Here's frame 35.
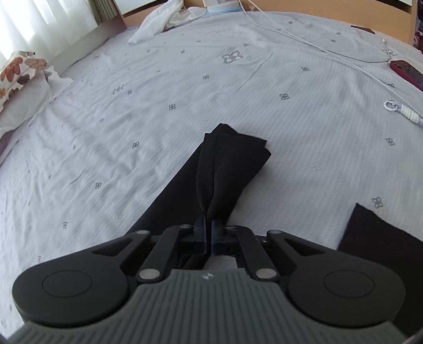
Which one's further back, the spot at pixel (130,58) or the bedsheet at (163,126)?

spot at pixel (130,58)

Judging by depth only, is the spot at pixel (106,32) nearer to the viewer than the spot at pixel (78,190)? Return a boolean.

false

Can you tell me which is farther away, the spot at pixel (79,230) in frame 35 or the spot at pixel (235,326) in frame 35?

spot at pixel (79,230) in frame 35

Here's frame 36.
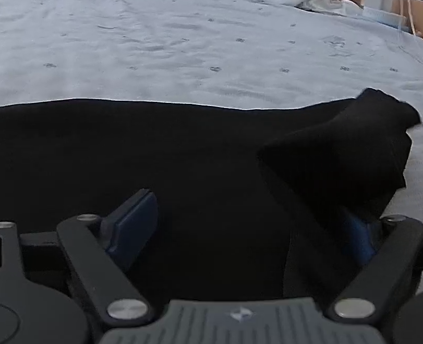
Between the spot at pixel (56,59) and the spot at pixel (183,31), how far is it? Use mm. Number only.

263

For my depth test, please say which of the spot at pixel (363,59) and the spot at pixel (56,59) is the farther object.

spot at pixel (363,59)

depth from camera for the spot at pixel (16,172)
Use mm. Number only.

164

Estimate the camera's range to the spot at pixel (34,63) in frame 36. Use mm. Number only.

345

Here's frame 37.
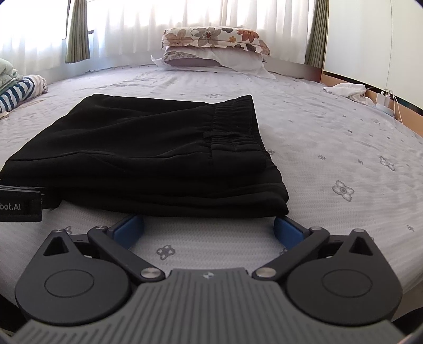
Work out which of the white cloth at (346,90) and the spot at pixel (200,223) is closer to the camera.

spot at pixel (200,223)

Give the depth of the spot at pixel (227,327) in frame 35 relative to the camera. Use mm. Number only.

36

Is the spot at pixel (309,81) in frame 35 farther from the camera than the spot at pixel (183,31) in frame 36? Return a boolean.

false

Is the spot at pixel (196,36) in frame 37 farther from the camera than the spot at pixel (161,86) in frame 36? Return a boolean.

true

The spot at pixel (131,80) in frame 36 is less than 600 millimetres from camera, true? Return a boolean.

true

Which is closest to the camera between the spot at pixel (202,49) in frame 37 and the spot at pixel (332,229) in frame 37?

spot at pixel (332,229) in frame 37

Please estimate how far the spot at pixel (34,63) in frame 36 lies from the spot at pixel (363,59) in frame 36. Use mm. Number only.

429

